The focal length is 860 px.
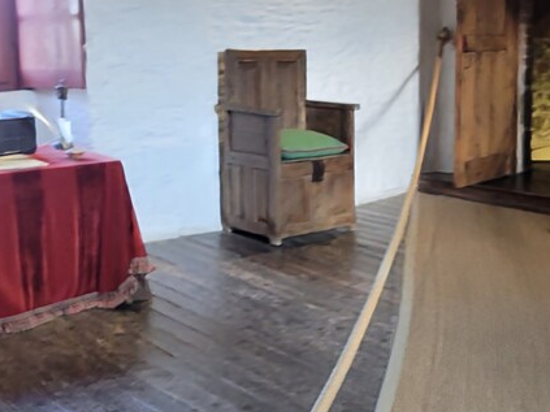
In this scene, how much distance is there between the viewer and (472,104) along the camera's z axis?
6.03 metres

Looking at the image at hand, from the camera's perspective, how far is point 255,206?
5033mm

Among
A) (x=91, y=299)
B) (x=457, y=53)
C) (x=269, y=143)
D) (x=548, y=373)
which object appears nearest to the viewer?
(x=548, y=373)

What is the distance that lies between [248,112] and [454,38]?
1957mm

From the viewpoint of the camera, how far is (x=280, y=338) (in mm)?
3519

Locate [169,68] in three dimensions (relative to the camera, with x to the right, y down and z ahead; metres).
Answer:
(-0.59, -0.79, 5.05)

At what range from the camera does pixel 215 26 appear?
5201 mm

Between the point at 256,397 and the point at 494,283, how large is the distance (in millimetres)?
1579

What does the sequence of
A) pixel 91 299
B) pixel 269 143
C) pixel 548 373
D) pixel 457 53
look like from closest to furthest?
pixel 548 373 < pixel 91 299 < pixel 269 143 < pixel 457 53

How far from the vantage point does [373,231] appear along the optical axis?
17.1 ft

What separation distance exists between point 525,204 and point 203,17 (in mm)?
2467

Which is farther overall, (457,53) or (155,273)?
(457,53)

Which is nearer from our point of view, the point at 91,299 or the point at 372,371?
the point at 372,371

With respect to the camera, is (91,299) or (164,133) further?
(164,133)

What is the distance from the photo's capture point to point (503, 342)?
336 cm

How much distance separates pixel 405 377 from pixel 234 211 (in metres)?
2.33

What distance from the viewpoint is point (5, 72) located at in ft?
16.3

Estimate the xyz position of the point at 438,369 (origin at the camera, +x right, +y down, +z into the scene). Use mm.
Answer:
(599, 599, 3114)

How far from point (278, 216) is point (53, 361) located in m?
1.75

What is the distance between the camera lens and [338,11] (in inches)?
227

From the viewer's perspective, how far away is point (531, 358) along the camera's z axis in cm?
319

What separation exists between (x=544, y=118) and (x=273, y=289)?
12.9 feet

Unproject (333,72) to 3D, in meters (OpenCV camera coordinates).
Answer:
(0.40, -0.91, 5.83)
